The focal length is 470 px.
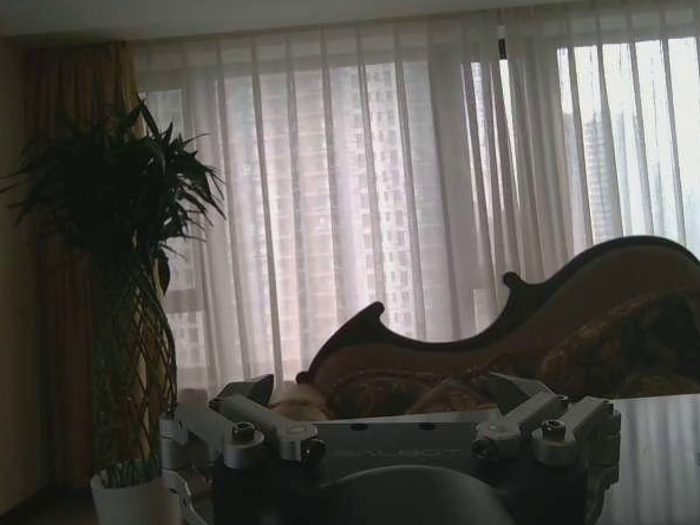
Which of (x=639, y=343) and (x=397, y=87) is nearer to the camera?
(x=639, y=343)

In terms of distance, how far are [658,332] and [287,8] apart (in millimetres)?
2016

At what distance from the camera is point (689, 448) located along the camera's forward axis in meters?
0.455

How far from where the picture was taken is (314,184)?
2446mm

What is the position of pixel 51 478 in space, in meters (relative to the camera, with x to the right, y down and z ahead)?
(-1.475, 1.067, 2.268)

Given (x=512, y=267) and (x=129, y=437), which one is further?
(x=512, y=267)

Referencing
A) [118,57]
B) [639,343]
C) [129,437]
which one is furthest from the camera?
[118,57]

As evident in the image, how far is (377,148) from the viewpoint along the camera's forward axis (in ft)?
8.031

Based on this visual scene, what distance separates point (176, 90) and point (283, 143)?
64.7 cm

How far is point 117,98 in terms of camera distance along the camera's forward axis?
236.2 centimetres

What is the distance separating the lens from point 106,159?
1511 millimetres

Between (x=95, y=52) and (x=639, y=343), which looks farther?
(x=95, y=52)

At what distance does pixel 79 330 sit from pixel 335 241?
1.335 meters

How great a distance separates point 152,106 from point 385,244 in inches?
56.23

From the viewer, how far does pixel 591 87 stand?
2450mm

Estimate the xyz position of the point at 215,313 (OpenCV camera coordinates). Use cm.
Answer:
(-71.0, 26.9, 245.5)

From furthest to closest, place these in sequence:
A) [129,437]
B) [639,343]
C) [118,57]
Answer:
[118,57] > [129,437] > [639,343]

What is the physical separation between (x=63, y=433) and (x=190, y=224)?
3.902 feet

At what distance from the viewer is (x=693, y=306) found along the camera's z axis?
1.527 m

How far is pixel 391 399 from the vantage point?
5.059ft

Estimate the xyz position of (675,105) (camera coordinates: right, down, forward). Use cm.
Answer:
(171.7, -82.8, 242.4)

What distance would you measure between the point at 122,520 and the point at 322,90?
210.7 centimetres

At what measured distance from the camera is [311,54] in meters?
2.481
